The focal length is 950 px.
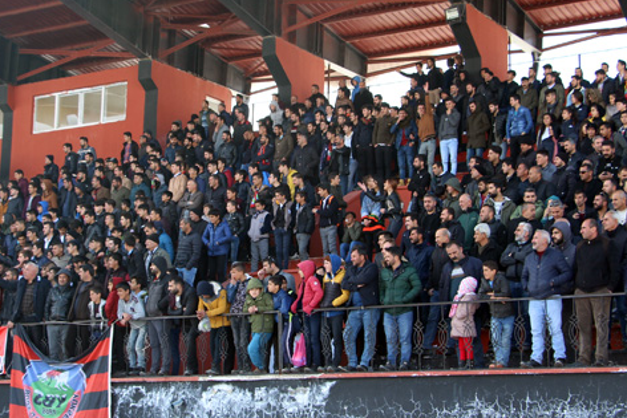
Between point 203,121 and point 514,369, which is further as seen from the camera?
point 203,121

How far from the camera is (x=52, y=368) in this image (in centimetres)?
1468

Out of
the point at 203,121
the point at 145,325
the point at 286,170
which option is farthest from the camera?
the point at 203,121

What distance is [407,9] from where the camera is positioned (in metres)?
24.8

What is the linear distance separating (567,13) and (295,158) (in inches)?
416

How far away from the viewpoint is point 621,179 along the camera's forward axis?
41.5 ft

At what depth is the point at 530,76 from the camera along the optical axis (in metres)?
16.8

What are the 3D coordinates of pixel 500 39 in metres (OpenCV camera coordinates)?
(4.31, -3.93, 22.05)

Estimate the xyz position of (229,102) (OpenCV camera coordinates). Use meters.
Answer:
(-2.49, -3.13, 28.07)

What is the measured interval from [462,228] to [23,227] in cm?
1021

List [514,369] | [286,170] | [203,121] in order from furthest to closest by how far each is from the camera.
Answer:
[203,121], [286,170], [514,369]

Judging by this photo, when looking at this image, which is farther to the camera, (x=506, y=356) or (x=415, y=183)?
(x=415, y=183)

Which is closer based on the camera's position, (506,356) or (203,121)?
(506,356)

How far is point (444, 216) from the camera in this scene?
507 inches

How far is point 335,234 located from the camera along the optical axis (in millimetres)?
15169

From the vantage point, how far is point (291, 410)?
1268 cm

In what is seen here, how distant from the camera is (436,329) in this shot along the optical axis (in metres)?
12.0

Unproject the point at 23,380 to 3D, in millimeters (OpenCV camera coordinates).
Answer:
(-4605, 2719, 15002)

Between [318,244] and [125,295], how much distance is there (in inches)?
151

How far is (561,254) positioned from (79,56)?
1881 cm

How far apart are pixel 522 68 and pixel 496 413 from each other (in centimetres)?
1612

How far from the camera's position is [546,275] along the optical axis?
10929 millimetres

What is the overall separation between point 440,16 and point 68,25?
395 inches
